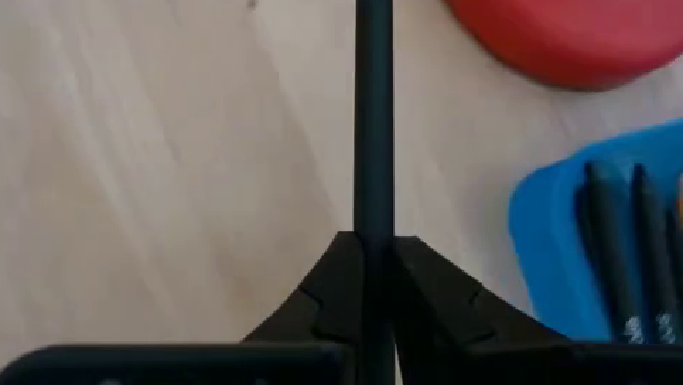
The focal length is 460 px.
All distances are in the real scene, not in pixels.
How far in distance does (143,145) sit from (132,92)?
19mm

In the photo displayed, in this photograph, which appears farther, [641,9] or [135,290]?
[641,9]

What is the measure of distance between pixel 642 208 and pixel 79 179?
21.8cm

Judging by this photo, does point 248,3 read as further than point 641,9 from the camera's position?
No

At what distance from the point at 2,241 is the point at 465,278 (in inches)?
5.51

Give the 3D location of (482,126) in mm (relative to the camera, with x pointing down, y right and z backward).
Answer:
(-28, 59, -193)

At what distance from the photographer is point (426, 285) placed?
0.254 feet

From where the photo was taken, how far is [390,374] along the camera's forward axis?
0.095m

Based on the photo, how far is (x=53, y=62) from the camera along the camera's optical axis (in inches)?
5.85

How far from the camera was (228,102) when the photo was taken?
0.164 m

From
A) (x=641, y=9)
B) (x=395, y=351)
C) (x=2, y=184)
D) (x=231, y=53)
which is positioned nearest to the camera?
(x=395, y=351)

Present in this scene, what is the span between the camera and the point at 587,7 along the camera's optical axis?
181 millimetres

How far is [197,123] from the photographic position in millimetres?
160

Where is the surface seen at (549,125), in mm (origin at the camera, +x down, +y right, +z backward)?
(-30, 91, -203)

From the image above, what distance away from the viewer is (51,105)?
0.147m

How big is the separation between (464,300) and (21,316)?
0.137 m

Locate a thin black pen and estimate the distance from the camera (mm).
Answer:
[375, 98], 104 mm

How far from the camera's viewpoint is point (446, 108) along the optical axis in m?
0.189
